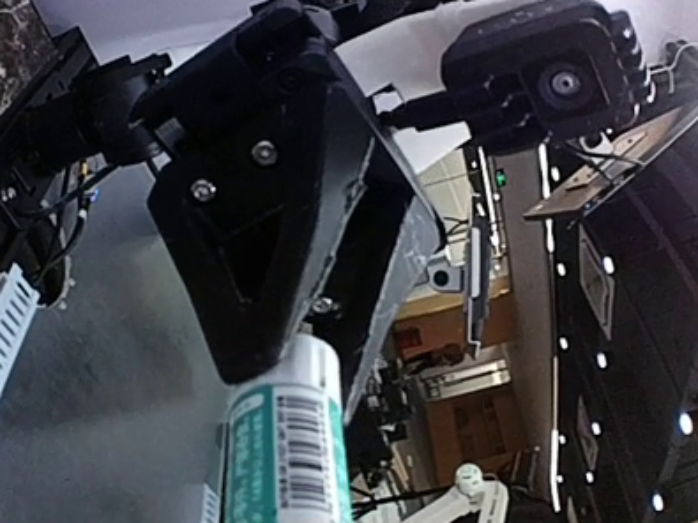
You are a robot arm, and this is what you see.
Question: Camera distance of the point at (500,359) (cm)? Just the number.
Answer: 588.2

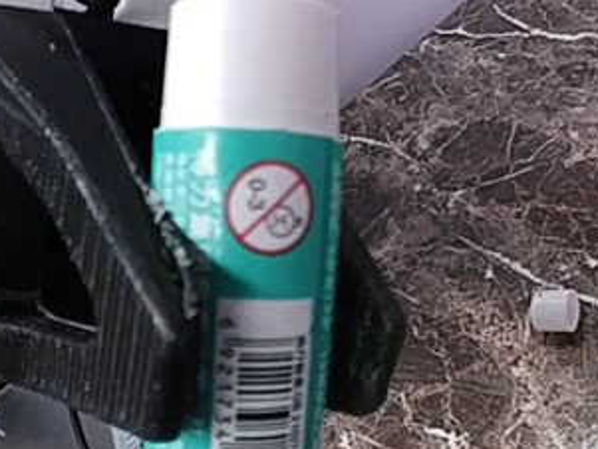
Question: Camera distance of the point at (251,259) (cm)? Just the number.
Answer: 7.2

